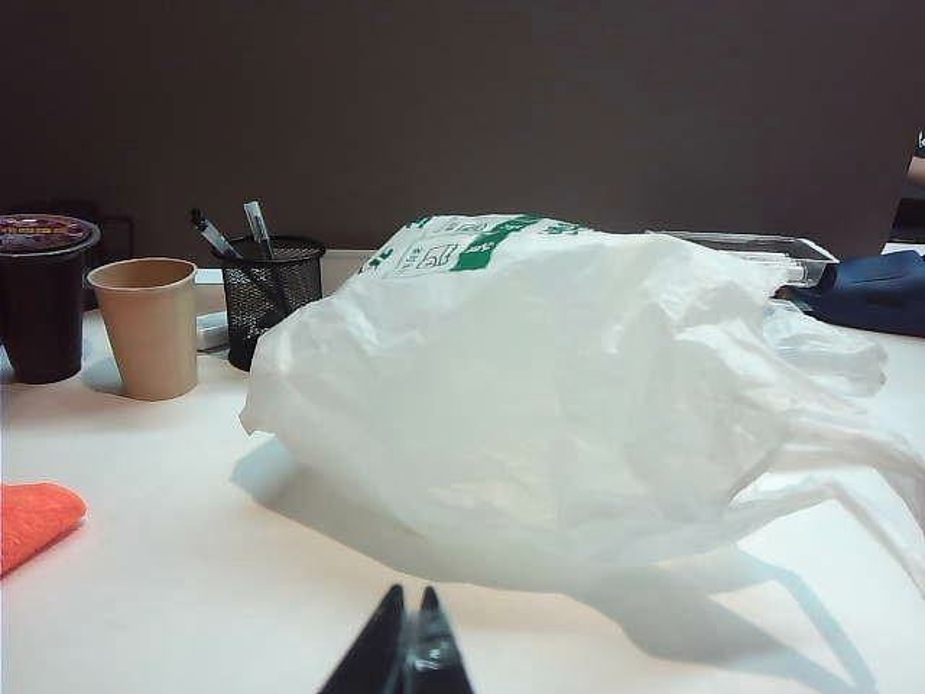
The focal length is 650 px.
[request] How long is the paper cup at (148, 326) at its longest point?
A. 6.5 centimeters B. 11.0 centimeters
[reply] B.
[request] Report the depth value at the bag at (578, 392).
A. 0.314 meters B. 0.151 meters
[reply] A.
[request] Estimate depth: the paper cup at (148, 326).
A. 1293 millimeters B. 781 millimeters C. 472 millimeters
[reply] C.
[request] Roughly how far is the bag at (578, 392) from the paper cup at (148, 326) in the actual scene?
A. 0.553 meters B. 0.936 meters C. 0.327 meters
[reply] C.
